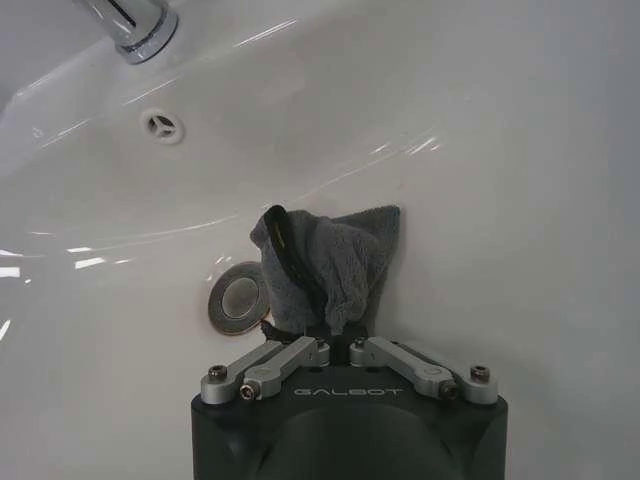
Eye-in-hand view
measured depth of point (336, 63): 0.22 m
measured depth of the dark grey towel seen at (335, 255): 0.21 m
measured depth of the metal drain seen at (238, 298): 0.30 m
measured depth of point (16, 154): 0.30 m
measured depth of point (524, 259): 0.21 m
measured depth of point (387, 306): 0.24 m
